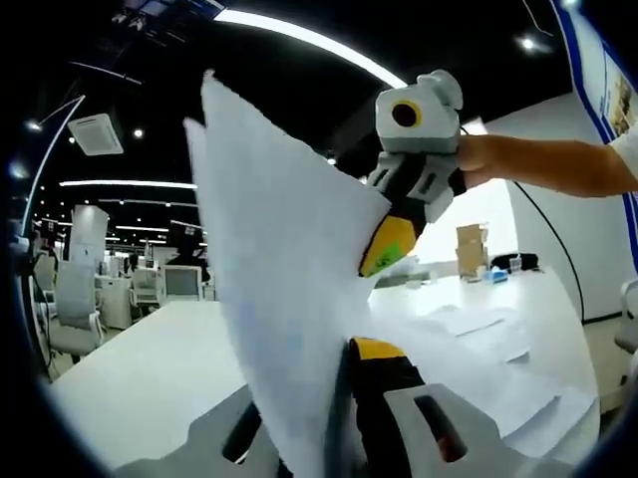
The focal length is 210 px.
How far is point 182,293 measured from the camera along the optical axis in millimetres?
1522

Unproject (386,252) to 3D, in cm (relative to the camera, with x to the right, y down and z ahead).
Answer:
(3.2, 0.9, 14.2)

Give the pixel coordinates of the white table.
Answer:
[140, 368]

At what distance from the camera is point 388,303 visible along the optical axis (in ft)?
2.518

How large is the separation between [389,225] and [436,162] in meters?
0.081

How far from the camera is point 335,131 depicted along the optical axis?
2.899 m

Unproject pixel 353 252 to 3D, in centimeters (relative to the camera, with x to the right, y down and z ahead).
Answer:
(0.9, 0.8, 13.0)

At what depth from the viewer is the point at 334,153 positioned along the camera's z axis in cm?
345.3

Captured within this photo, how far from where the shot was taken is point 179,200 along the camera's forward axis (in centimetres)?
405.3

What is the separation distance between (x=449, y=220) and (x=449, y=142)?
8.865ft

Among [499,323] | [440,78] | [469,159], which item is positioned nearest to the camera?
[440,78]

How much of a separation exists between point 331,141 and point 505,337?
11.172 feet

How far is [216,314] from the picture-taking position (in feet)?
1.865

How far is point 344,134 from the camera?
296.9 cm

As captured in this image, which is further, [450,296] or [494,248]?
[494,248]

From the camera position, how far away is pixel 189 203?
4.289 m

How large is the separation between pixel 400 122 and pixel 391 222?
0.303 feet

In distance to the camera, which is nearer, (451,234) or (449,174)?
(449,174)
